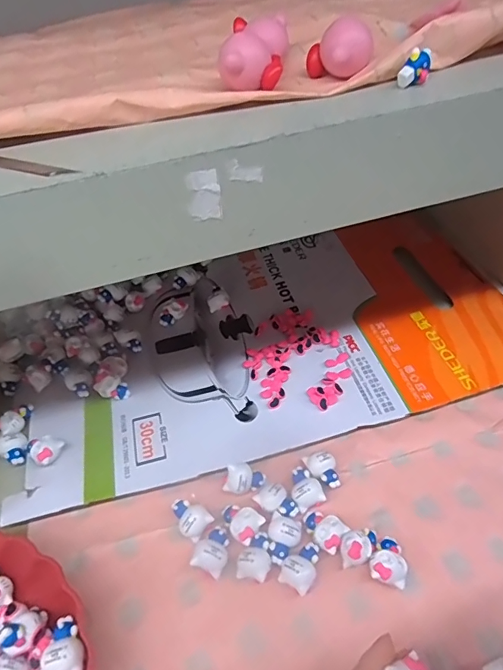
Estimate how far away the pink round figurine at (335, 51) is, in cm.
25.6
